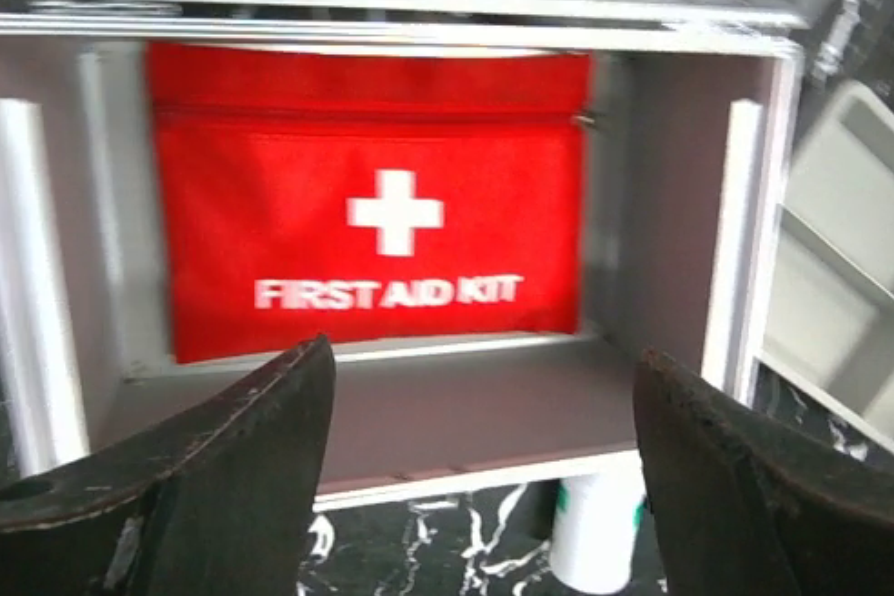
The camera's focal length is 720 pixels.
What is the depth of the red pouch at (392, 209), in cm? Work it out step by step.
Physical span ≈ 18.0 cm
Endpoints: (162, 203), (579, 214)
Span in pixels = √((579 - 162)² + (214 - 203)²) = 417 px
Distance from the camera = focal length · physical span / span in pixels = 720 · 18.0 / 417 = 31.1 cm
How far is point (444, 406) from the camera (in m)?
0.31
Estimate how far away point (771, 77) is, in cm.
24.8
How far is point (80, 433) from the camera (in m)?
0.22
